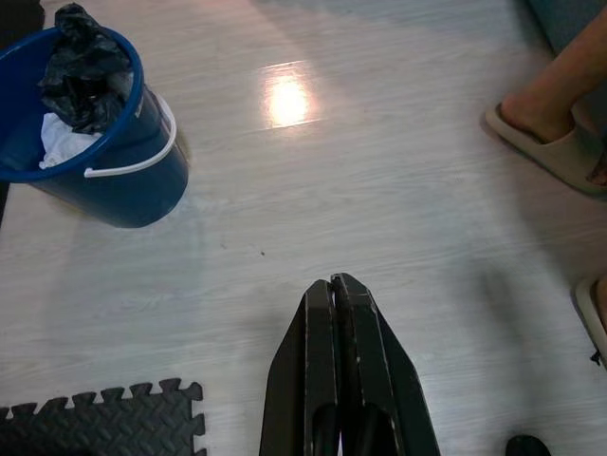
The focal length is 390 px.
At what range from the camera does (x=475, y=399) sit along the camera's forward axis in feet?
2.020

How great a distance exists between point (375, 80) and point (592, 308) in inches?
23.73

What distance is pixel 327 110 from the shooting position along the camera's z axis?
0.842 m

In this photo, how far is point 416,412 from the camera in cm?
6.5

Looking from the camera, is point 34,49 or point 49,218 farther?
point 49,218

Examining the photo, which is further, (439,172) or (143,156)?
(439,172)

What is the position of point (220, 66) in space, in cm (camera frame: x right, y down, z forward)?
(-20.3, -38.2, 91.3)

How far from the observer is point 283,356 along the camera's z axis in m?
0.080

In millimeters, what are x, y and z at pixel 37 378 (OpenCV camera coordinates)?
(-501, 281, 718)

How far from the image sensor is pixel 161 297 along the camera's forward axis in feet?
2.431

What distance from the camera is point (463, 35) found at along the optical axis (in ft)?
2.849

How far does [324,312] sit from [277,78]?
87.9 centimetres

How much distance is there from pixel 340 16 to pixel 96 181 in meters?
0.684

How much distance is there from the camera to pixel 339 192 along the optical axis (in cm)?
77.0

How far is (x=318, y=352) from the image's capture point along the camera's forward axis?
7.6 centimetres

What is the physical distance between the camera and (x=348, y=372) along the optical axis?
0.233 ft

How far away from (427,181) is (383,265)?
0.194m

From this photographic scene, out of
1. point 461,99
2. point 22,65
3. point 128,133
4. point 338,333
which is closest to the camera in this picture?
point 338,333

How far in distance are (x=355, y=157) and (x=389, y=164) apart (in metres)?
0.071

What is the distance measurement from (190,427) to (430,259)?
19.97 inches

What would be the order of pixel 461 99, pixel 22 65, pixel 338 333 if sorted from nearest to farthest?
pixel 338 333, pixel 22 65, pixel 461 99

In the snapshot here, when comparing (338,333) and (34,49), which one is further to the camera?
(34,49)

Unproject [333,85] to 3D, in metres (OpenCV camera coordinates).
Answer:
(0.062, -0.318, 0.862)
